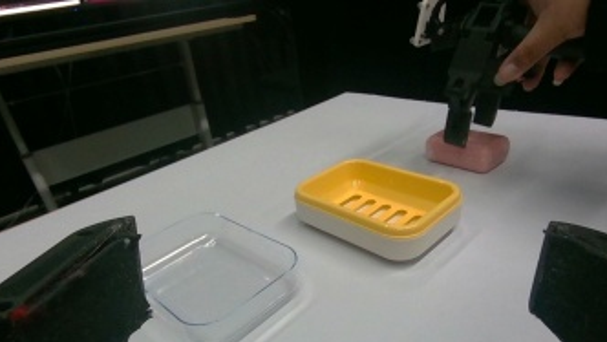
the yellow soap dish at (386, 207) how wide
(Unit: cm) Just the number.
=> 13.7
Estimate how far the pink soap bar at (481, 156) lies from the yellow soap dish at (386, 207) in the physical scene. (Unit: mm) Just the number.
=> 131
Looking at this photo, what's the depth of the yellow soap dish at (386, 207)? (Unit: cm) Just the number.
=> 36.9
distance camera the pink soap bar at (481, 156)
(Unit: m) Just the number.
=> 0.415
